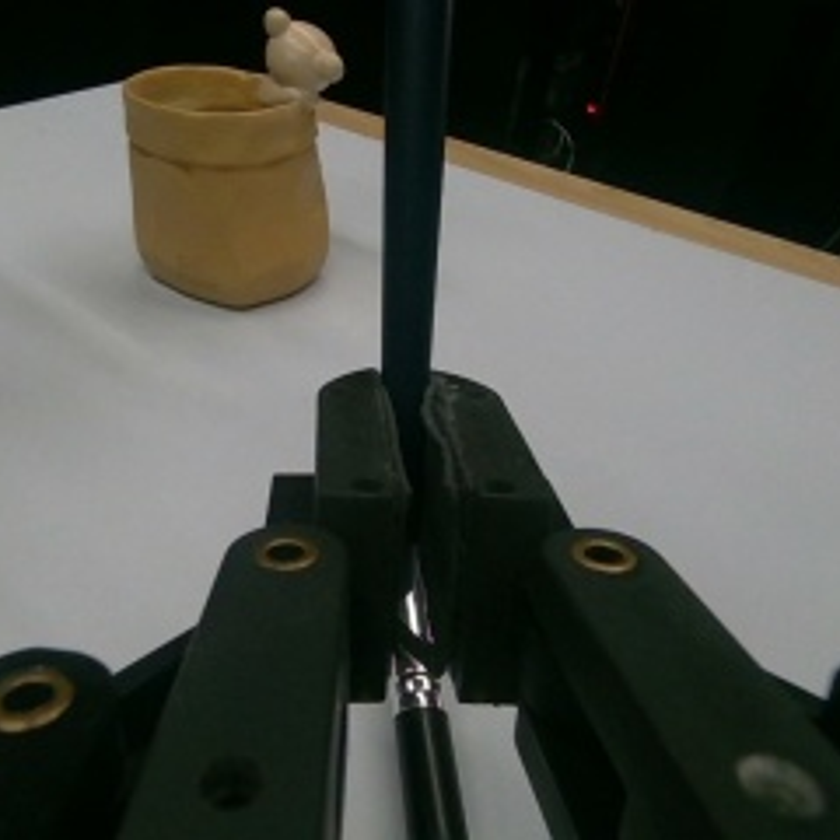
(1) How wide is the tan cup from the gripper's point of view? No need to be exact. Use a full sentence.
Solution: A gripper closing on the tan cup needs an opening of about 7 cm.
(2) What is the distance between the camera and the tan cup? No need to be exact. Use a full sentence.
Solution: The estimated depth of the tan cup from the camera is 28 cm.
